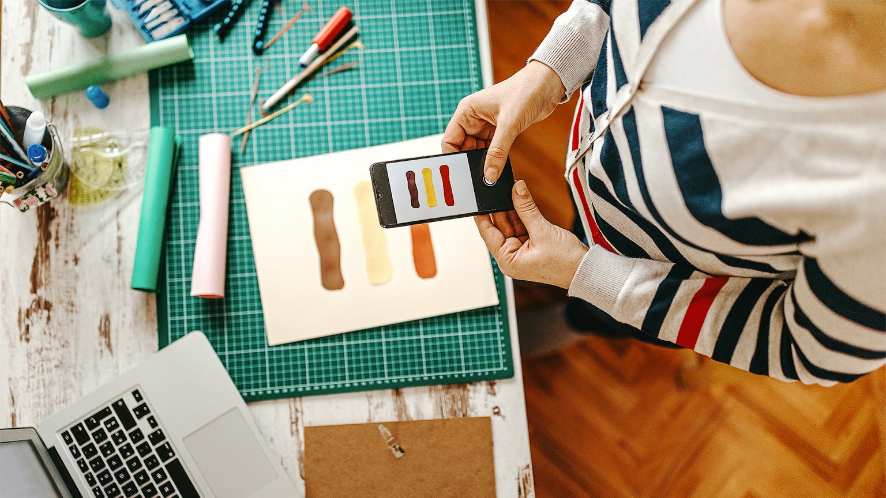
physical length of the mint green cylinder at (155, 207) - 197 mm
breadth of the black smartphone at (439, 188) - 72 mm
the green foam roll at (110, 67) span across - 29 mm
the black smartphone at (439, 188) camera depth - 757 mm
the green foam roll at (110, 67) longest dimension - 205 mm
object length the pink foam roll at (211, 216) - 199 mm
